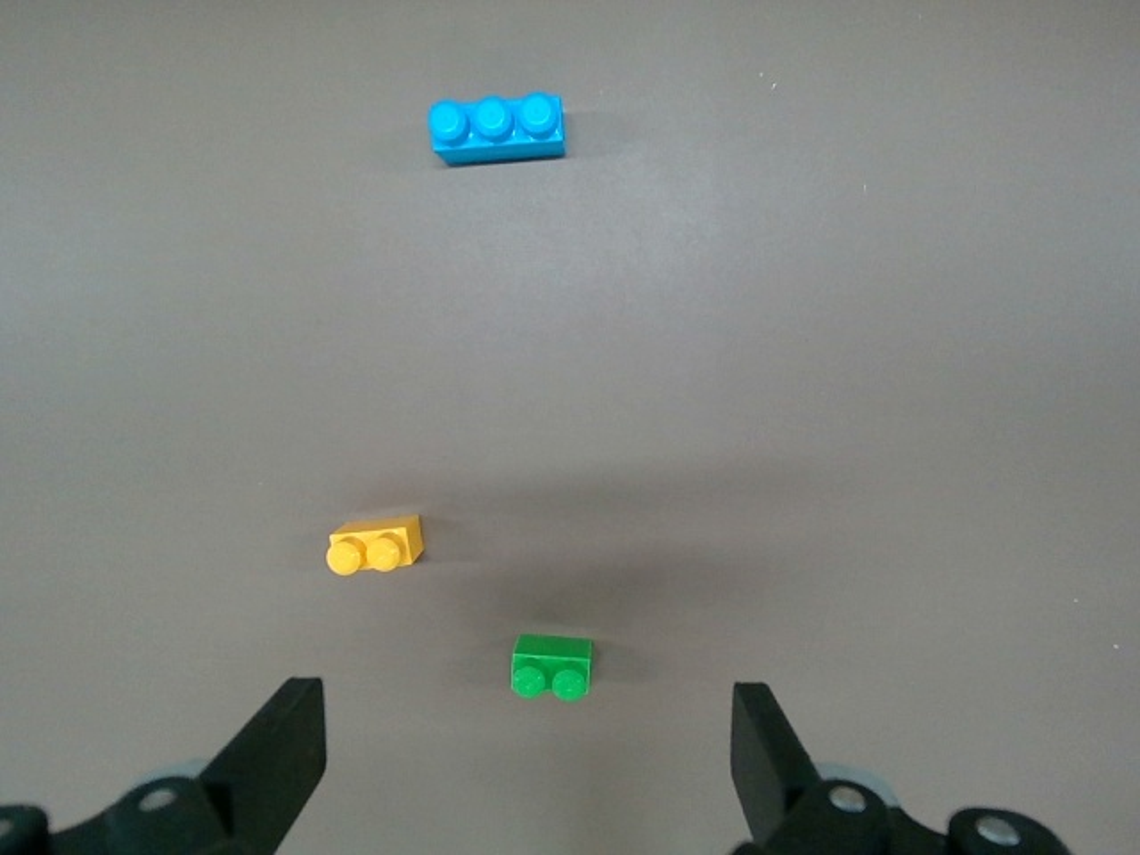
If you rotated this photo by 180 degrees, would the green two-stud brick @ (x=547, y=663) be the higher of the two, compared with the blue three-stud brick @ (x=492, y=129)?
Answer:
Yes.
If the green two-stud brick @ (x=547, y=663) and the yellow block @ (x=366, y=544) swapped places, which way would the green two-stud brick @ (x=547, y=663) have to move across the image, left or right?
Answer:
Left.
Drawing a vertical line through the yellow block @ (x=366, y=544), how many of the green two-stud brick @ (x=547, y=663) and the yellow block @ (x=366, y=544) lie strictly to its left in the picture: none or one?
Answer:
None.
